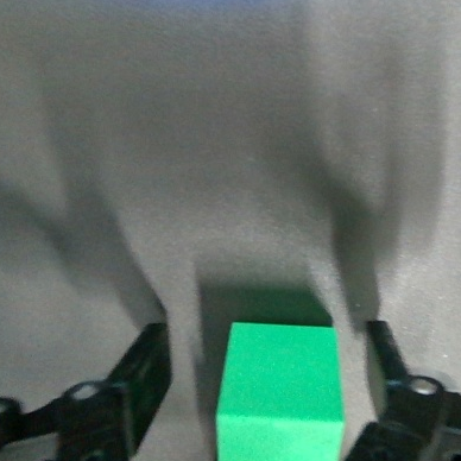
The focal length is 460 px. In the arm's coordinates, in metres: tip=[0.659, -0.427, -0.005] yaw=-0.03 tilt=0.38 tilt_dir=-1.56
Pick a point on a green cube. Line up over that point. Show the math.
Green cube: at (279, 395)
Spot straight below the gripper: (268, 362)
Gap right in the image ≈ 0.005 m
Gap up in the image ≈ 0.026 m, after correcting for the viewing angle (in raw pixels, the point is below the landing spot)
Image right, in the arm's axes = (cos(yaw), sin(yaw)) = (cos(-0.03), sin(-0.03)) = (1.000, -0.030)
Image up, in the arm's axes = (-sin(yaw), cos(yaw)) = (0.030, 1.000)
Move = gap right · image right + gap up · image up = 0.005 · (1.000, -0.030) + 0.026 · (0.030, 1.000) = (0.006, 0.026) m
New position = tip + move = (0.659, -0.427) + (0.006, 0.026) = (0.665, -0.401) m
Distance to move = √(0.006² + 0.026²) = 0.027 m
Already lined up (within 0.02 m)? 0.027 ≥ 0.02, so no
